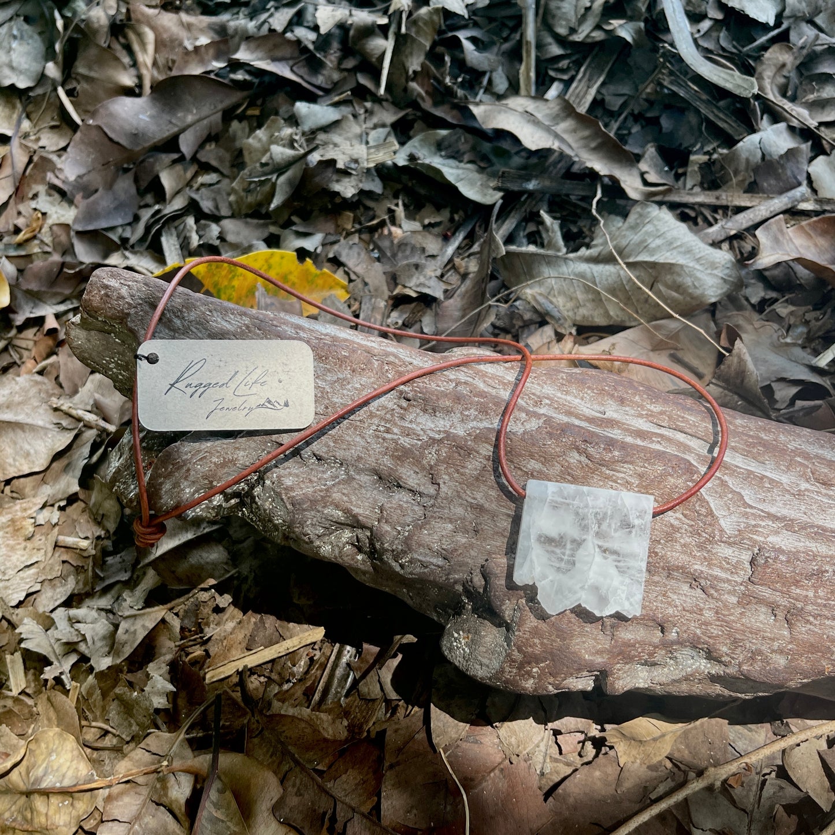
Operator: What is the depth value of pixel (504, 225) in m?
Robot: 0.342
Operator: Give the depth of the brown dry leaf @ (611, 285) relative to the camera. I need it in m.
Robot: 0.321
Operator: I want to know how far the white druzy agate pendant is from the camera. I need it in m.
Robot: 0.241
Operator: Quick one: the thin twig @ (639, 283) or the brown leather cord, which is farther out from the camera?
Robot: thin twig
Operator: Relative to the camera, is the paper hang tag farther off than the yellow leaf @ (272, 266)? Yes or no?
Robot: no
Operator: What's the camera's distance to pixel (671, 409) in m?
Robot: 0.270
